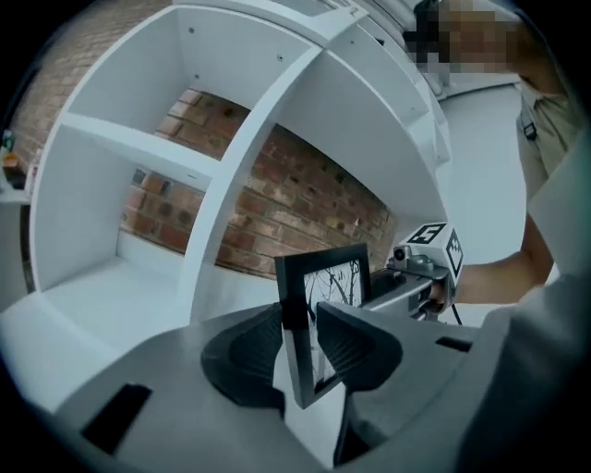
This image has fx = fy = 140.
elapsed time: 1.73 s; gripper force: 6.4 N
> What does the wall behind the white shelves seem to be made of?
It seems to be made of reddish-brown bricks, or a covering that looks like them.
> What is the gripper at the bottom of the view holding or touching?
Its black fingers are at the edge of a dark-framed picture.
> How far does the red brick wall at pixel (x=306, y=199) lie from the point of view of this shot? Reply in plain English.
The red brick wall at pixel (x=306, y=199) sits about 48.6 centimetres away.
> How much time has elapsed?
1.73 s
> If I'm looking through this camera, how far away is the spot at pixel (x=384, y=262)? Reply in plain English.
That's 76.6 centimetres.
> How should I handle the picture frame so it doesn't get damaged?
Hold it gently by the edges of its frame, keep off the picture's front, and set it down slowly.
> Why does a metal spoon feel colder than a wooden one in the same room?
Metal conducts heat away from your hand faster than wood does, so it feels colder even at the same temperature.
